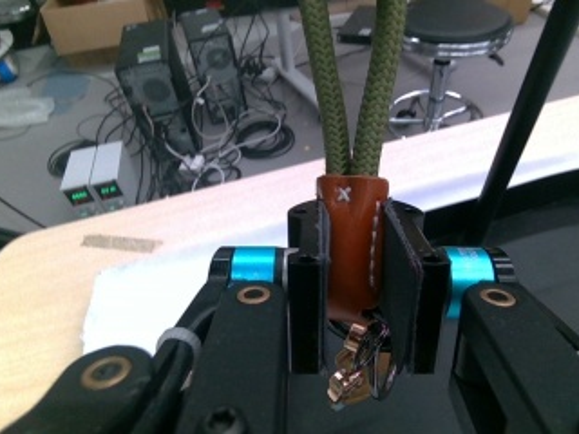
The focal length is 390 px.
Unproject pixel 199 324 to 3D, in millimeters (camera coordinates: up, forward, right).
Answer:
(-20, 72, -16)

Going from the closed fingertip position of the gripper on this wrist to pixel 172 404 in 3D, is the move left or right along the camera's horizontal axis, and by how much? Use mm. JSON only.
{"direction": "left", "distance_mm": 34}

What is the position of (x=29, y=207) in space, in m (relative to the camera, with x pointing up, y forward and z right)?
(0.039, 1.572, -0.996)

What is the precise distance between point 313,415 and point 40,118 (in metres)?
2.310

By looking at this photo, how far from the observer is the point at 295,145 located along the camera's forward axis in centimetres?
162.5

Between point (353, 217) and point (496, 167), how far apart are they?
14.4 cm

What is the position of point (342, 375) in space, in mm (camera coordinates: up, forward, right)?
(-39, 96, 13)

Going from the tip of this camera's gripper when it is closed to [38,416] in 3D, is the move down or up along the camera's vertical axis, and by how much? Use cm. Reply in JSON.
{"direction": "down", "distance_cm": 1.7}

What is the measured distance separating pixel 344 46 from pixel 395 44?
2.269 metres

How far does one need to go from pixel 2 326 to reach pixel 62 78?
99.26 inches

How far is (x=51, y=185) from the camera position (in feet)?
5.428

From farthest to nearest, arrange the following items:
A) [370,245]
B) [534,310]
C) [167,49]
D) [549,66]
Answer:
1. [167,49]
2. [549,66]
3. [370,245]
4. [534,310]

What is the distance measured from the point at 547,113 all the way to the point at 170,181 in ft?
4.443

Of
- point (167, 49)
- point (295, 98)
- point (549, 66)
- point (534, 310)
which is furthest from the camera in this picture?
point (295, 98)

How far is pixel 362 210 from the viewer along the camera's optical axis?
0.093m

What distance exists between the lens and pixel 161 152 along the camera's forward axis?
157.7 centimetres

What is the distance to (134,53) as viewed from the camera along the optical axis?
53.98 inches

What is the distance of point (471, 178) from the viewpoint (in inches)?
12.88

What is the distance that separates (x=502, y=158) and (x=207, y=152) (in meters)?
1.534

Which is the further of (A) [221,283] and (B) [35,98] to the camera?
(B) [35,98]

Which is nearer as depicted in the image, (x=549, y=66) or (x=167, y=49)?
(x=549, y=66)

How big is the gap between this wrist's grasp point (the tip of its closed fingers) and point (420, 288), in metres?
0.041

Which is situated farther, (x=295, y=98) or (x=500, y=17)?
(x=295, y=98)

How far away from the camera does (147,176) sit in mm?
1545

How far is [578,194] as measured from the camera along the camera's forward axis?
26.0cm

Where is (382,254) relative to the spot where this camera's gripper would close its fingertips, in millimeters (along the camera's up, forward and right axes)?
(-2, -18, 6)

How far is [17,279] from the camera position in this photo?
1.011ft
